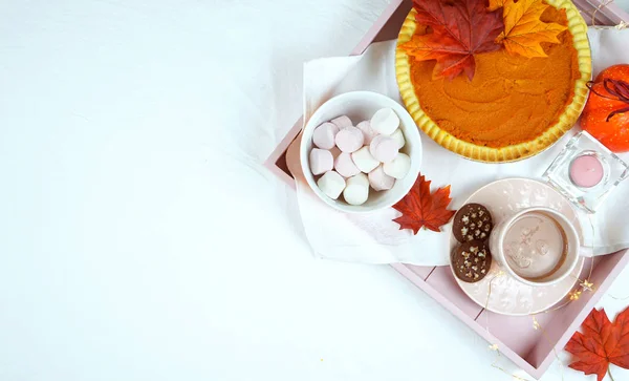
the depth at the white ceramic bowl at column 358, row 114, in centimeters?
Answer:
105.9 centimeters or so.
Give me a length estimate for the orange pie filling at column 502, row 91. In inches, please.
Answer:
6.9 inches.
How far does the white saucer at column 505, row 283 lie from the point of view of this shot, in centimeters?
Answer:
Looks like 106.0 centimeters.
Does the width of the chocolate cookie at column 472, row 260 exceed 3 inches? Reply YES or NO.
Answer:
NO
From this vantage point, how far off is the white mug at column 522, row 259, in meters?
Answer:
Somewhere near 1.048 meters.
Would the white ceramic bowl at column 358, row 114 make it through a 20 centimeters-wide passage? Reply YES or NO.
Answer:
YES
